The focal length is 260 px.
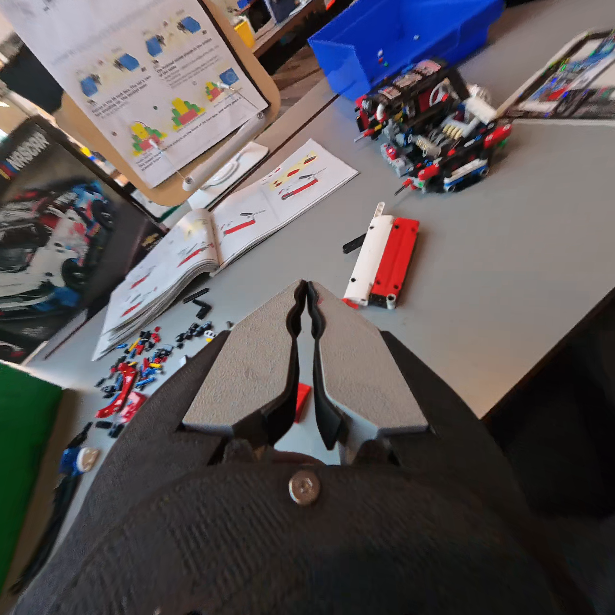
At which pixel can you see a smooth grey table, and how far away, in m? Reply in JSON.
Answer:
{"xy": [499, 299], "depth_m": 0.194}

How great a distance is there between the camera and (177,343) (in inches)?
14.03

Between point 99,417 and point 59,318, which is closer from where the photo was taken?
point 99,417

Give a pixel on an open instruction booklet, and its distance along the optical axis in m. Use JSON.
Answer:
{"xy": [213, 246], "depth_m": 0.424}

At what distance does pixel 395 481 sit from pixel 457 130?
337 mm

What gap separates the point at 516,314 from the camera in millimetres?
183

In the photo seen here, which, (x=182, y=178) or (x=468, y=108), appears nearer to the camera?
(x=468, y=108)

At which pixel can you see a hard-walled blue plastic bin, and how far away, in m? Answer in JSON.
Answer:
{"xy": [399, 40], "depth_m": 0.574}

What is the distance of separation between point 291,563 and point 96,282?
0.715 metres

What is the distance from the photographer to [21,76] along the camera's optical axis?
96.2 cm

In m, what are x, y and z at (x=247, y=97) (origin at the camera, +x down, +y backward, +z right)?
(-0.409, -0.503, -0.116)

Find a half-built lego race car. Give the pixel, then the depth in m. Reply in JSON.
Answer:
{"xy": [432, 133], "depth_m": 0.285}

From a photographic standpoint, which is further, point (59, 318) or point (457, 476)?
point (59, 318)

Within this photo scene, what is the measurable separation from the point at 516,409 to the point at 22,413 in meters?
0.643

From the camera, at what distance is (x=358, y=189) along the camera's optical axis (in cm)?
35.2

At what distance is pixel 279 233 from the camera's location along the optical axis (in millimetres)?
386

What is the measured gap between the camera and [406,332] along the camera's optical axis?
213 mm

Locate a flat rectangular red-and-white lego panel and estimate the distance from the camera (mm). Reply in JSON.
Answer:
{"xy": [382, 258], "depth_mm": 245}

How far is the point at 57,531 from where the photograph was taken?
273 mm

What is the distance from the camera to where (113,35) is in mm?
442

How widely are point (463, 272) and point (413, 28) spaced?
2.097 feet

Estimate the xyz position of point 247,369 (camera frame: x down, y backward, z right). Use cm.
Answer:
(1.9, -8.0, -1.9)
